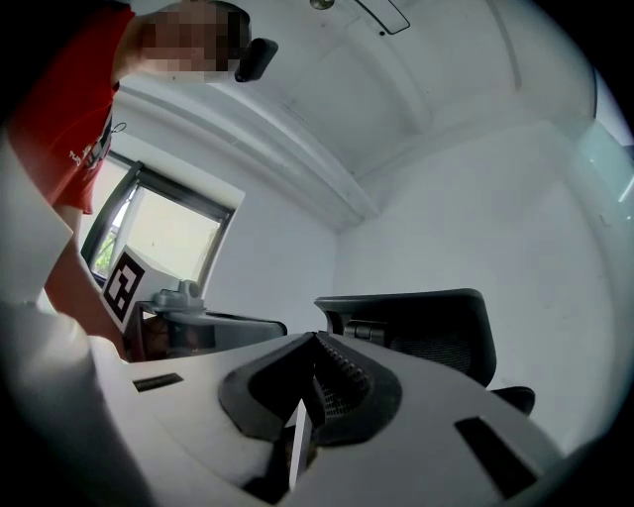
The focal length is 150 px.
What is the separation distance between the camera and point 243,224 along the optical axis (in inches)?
38.57

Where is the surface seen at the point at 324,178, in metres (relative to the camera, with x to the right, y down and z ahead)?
(0.061, -0.657, 1.240)

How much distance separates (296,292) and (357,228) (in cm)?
98.1

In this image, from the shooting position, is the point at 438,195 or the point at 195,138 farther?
the point at 438,195

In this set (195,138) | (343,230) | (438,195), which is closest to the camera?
(195,138)

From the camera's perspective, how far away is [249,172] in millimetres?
1098

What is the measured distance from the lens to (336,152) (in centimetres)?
188.8

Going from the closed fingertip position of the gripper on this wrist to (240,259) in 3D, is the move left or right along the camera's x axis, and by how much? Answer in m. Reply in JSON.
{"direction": "left", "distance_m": 0.502}

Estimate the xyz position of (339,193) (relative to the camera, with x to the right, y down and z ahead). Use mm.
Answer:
(209, -572, 1373)

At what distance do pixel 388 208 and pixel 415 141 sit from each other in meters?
1.151

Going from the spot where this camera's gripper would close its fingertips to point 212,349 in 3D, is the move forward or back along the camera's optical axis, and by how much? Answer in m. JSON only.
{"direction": "back", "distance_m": 0.025}

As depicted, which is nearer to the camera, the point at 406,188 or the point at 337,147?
the point at 406,188

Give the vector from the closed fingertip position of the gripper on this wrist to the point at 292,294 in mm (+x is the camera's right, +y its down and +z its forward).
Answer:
(-191, 280, 1060)

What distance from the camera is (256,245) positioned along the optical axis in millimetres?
1025

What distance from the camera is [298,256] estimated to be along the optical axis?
50.83 inches

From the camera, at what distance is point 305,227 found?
56.49 inches

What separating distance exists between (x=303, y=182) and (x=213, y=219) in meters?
0.858

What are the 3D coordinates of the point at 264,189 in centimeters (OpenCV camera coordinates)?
(-45.1, -53.7, 117.0)

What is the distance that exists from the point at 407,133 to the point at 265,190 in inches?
77.66

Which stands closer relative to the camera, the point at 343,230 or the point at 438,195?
the point at 438,195

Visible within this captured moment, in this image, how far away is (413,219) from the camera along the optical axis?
1.236m

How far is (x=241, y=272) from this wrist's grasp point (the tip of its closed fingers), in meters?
0.945

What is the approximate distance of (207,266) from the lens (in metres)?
1.027

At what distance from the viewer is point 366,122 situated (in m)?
1.476

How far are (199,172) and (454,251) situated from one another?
197.5 centimetres

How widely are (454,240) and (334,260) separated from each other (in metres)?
1.156

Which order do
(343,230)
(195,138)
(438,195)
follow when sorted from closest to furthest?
1. (195,138)
2. (438,195)
3. (343,230)
